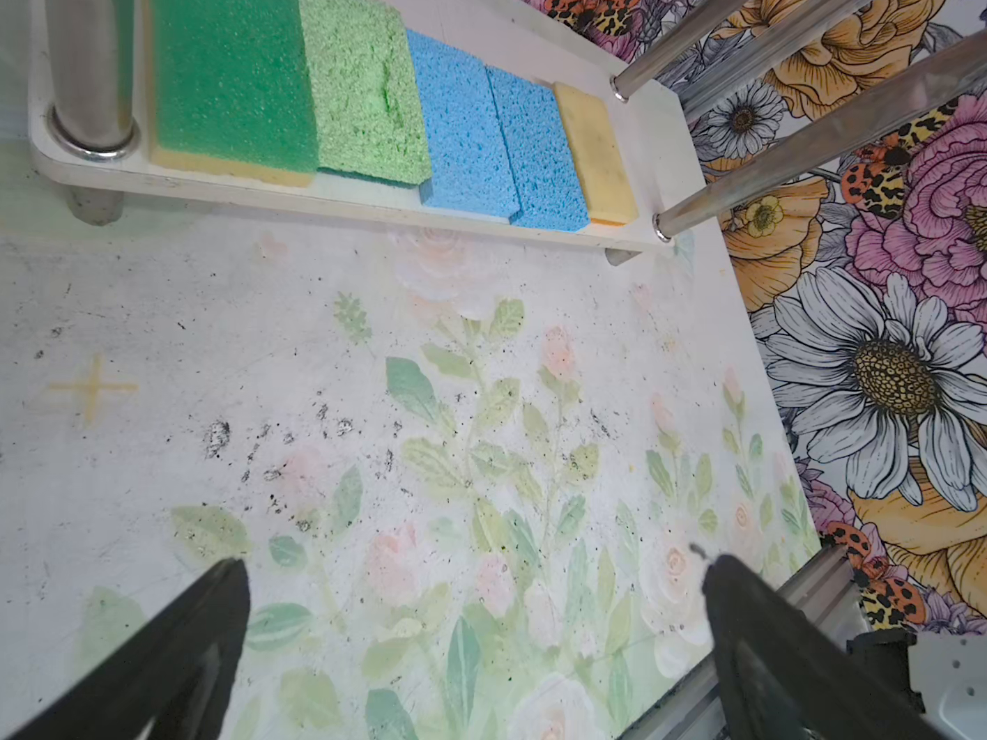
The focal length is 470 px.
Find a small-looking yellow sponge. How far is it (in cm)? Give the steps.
Location: (591, 139)
Edge pixels: (578, 89), (617, 224)
Span in the image = √((617 - 578)² + (224 - 89)²) = 141 px
Real span ≈ 12.0 cm
Distance = focal length × real span / span in the image = 470 × 12.0 / 141 = 40.0 cm
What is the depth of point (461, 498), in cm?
32.9
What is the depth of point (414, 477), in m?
0.313
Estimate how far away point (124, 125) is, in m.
0.193
